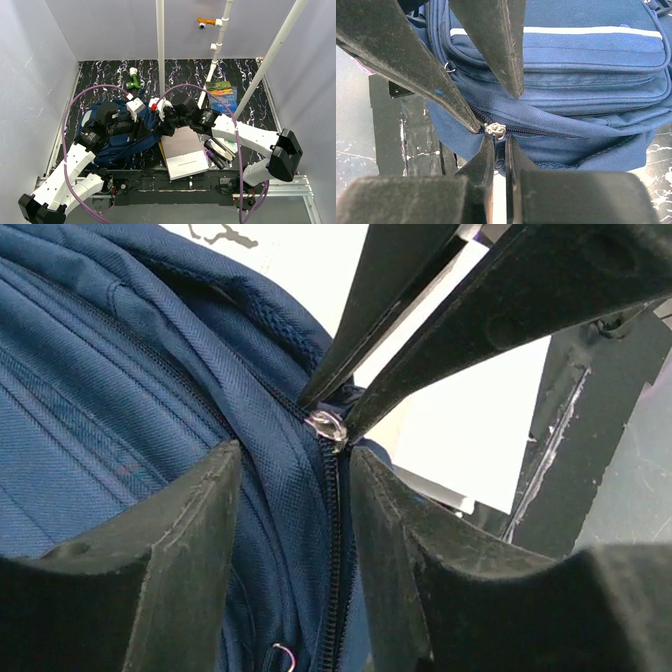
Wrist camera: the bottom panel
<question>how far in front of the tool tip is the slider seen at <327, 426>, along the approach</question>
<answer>1.1 centimetres.</answer>
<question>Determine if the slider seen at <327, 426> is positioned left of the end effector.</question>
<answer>Nope.</answer>
